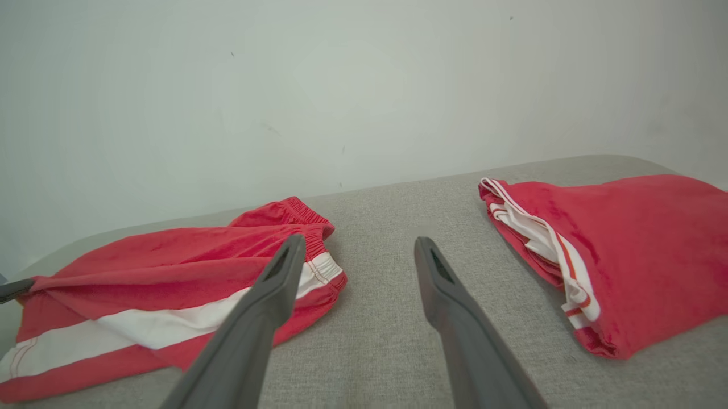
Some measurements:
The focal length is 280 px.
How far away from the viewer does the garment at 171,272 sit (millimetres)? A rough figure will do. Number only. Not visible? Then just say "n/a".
222
